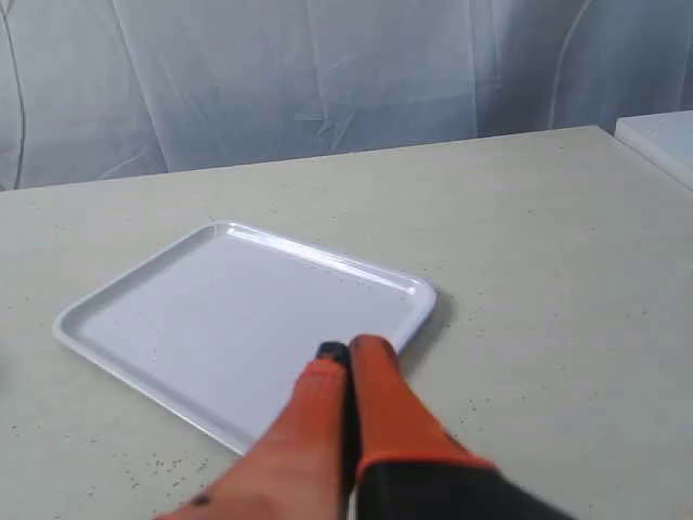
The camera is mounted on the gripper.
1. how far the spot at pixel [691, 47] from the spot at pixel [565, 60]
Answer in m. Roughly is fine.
Roughly 0.18m.
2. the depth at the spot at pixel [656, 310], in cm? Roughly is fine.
Roughly 40cm.
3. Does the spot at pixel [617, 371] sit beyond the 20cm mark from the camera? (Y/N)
Y.
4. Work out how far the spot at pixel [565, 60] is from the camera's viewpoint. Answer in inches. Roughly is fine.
Roughly 30in.
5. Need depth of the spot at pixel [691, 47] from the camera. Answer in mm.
Roughly 757mm.
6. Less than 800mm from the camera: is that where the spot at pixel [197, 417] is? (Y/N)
Y.
